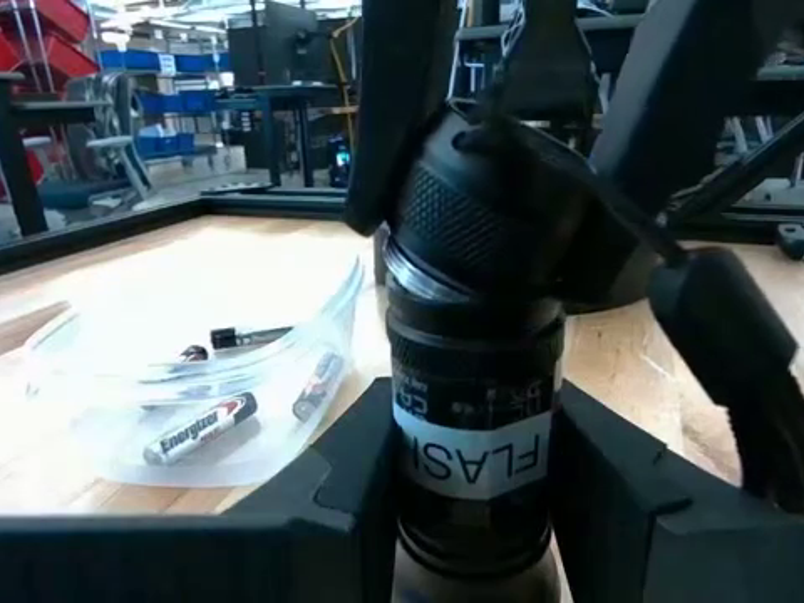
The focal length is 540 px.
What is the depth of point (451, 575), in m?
0.089
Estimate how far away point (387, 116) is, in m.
0.076
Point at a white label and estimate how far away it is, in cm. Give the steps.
Position in the image: (469, 466)
Edges: (405, 451), (546, 457)
Apparent span = sqrt((546 - 405)^2 + (457 - 451)^2) = 141 px
Real span ≈ 2.3 cm
Depth = focal length * real span / apparent span = 540 * 2.3 / 141 = 8.8 cm
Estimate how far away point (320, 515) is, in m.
0.058
